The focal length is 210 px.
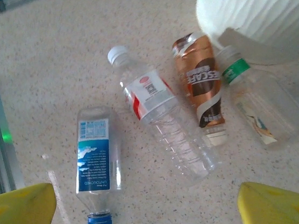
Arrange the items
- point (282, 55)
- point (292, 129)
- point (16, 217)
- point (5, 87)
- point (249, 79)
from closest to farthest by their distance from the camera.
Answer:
1. point (16, 217)
2. point (292, 129)
3. point (249, 79)
4. point (282, 55)
5. point (5, 87)

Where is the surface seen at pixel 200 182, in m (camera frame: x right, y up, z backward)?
(0.073, -0.101, -0.302)

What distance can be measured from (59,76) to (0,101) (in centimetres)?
10.9

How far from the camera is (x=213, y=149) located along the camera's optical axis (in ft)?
1.038

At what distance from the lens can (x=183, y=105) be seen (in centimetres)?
33.7

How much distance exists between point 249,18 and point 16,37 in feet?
1.281

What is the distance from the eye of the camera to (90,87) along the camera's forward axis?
348 millimetres

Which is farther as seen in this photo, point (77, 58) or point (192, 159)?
point (77, 58)

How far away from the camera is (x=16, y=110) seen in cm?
33.7

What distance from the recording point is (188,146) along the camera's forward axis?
286mm

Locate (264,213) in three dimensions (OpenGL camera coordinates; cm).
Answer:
(4.1, -3.6, -7.5)

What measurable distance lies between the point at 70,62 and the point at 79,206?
0.772ft

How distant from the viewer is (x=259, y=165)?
0.309 m

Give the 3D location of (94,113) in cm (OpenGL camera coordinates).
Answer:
(-7.4, -0.2, -28.4)

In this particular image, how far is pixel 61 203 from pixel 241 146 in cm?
27.7

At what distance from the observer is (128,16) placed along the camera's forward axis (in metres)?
0.392

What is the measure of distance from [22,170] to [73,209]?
0.100m

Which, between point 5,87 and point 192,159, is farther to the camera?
point 5,87

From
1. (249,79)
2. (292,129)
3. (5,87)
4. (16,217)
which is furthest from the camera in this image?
(5,87)

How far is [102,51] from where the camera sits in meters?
0.370

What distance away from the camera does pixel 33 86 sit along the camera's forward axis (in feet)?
1.149

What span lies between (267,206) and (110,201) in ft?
0.735

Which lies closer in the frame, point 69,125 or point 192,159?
point 192,159
